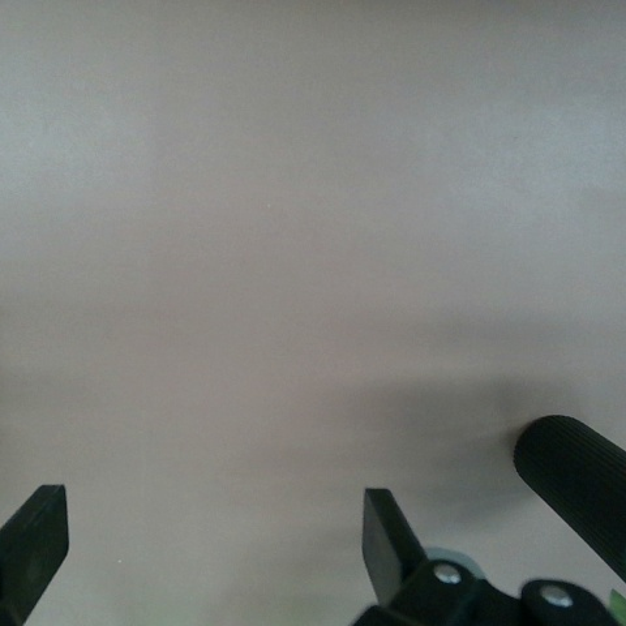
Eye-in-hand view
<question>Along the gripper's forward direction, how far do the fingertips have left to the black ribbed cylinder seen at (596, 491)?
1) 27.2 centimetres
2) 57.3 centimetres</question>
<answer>1)</answer>
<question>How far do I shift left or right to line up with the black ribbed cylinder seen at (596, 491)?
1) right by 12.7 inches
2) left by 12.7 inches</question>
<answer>1)</answer>
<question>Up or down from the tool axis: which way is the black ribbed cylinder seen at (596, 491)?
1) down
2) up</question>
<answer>1)</answer>
